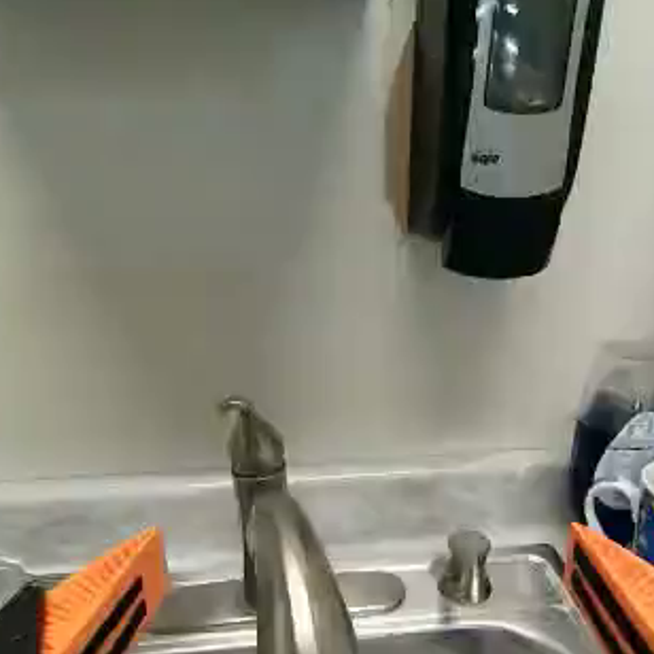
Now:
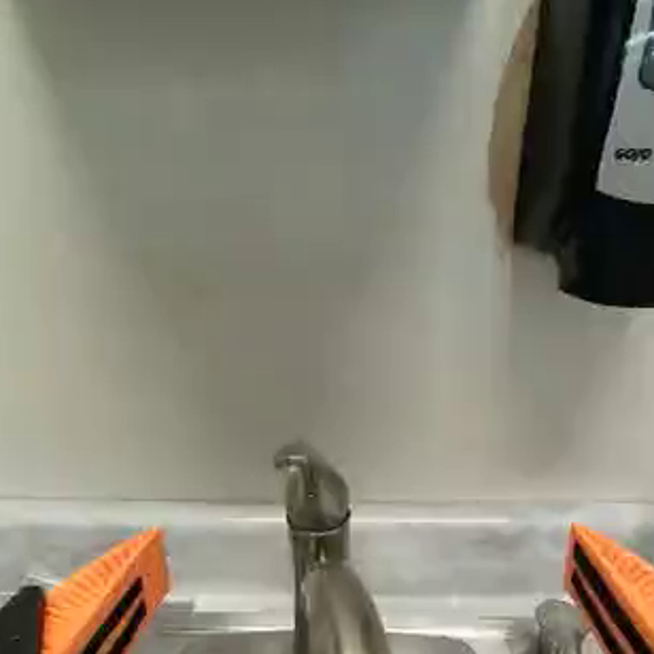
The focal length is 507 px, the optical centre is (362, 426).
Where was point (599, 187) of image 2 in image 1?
[463, 185]
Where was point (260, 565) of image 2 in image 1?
[207, 522]
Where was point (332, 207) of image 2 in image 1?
[255, 203]
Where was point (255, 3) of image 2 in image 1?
[179, 32]
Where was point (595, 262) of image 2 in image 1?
[466, 242]
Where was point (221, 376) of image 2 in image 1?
[164, 356]
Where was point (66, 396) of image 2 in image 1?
[18, 380]
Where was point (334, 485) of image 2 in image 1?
[270, 438]
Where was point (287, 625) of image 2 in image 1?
[238, 574]
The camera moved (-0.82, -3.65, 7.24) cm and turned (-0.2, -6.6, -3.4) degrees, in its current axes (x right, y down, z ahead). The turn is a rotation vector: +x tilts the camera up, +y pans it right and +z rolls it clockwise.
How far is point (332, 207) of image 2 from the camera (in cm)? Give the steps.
Same point in image 1: (255, 203)
Lens distortion: small
Corrected for the turn = (255, 203) rotated by (0.2, 6.6, 3.4) degrees = (328, 200)
Parallax in y = 200 - 207 = -7 px, too small to triangulate
Depth: about 37.4 cm
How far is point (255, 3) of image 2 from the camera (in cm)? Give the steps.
Same point in image 1: (179, 32)
Lens distortion: too large to triangulate
Depth: about 32.0 cm
